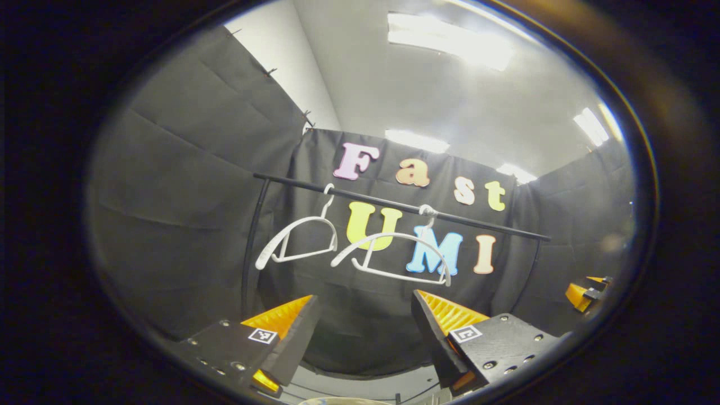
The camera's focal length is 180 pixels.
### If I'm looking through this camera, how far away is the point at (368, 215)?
About 36.5 inches

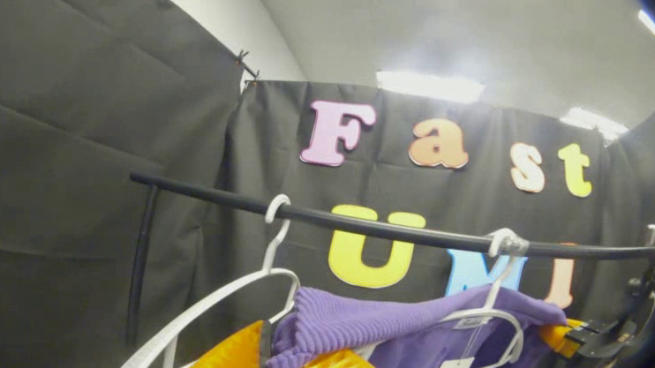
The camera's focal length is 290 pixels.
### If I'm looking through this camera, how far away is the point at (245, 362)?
About 3.4 inches

